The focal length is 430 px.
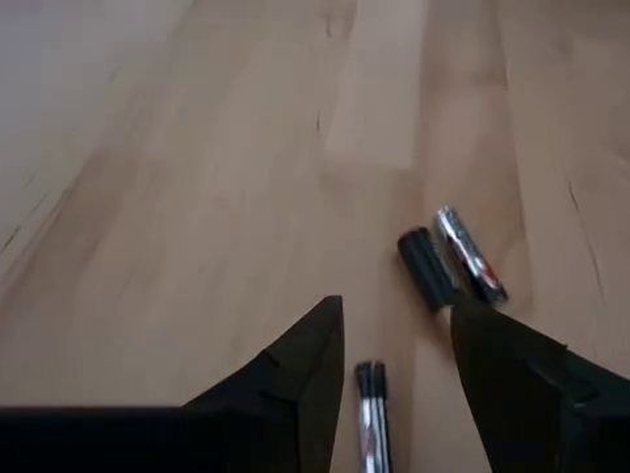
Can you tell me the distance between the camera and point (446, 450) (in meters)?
0.129

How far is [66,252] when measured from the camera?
16.1cm

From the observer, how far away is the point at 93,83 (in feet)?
0.689

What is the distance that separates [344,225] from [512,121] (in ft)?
0.377

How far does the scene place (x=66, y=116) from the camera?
19.8 centimetres

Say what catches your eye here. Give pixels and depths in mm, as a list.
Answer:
- thin battery [372,414]: 131 mm

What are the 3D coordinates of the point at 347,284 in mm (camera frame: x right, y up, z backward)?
(12, -18, -159)

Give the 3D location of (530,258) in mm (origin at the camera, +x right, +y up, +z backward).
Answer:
(90, -9, -169)

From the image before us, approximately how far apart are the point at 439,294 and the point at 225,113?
12.9 centimetres

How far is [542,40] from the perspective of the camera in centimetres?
25.8

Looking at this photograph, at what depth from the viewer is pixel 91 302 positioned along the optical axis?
0.496 ft

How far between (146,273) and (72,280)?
2.4 centimetres

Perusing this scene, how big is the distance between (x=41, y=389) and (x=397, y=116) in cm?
17.9

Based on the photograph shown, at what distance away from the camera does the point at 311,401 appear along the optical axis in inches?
2.62

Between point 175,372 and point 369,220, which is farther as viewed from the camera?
point 369,220

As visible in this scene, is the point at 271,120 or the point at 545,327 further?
the point at 271,120

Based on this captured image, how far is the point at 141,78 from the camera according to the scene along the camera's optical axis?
8.44 inches
